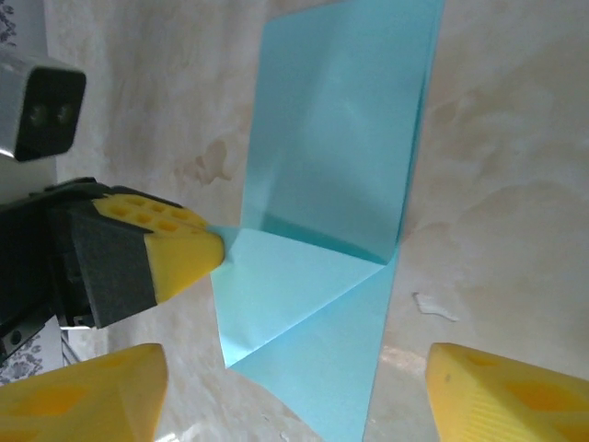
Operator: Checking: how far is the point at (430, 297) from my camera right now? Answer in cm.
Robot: 13.1
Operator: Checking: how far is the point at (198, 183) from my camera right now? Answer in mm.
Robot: 250
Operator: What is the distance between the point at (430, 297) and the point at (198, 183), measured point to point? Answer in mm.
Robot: 175
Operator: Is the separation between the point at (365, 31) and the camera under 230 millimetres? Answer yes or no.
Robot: Yes.
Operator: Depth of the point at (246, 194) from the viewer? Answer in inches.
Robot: 8.3
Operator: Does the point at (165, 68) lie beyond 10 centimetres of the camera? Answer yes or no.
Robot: Yes.
